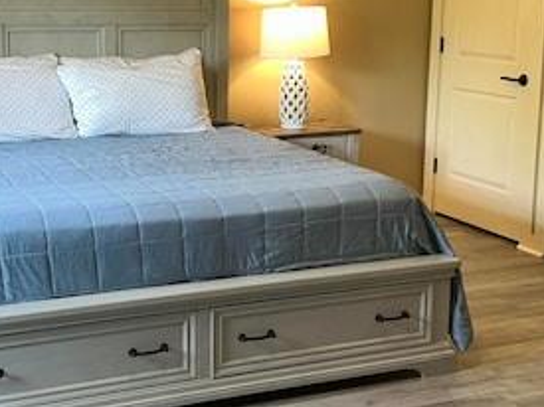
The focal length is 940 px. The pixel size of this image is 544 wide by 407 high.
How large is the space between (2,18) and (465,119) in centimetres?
267

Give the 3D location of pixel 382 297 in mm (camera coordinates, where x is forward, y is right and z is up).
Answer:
(3330, 381, -326)

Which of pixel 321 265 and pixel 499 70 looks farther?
pixel 499 70

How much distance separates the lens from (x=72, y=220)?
113 inches

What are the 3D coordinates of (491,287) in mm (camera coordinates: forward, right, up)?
(4518, 1019, -390)

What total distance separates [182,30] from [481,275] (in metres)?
1.95

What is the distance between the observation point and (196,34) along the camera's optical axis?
4908 mm

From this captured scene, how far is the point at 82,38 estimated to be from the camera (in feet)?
15.2

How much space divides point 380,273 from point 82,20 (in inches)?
86.8

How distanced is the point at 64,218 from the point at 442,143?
10.9 ft

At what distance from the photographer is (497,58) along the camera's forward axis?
5.21 metres

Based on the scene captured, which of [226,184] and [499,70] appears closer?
[226,184]

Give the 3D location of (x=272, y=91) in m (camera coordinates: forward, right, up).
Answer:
(5.29, 0.00, 0.63)

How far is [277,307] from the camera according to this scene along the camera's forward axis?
3.16 metres

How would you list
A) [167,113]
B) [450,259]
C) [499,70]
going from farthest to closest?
[499,70]
[167,113]
[450,259]

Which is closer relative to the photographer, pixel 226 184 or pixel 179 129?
pixel 226 184

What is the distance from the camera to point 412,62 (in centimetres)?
567

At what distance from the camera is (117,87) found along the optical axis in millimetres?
4281

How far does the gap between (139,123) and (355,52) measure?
1687 millimetres

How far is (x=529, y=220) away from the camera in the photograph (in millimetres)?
5120

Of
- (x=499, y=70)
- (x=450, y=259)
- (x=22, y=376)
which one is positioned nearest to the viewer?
(x=22, y=376)

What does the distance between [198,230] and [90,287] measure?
1.30 feet

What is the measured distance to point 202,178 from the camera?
11.0ft
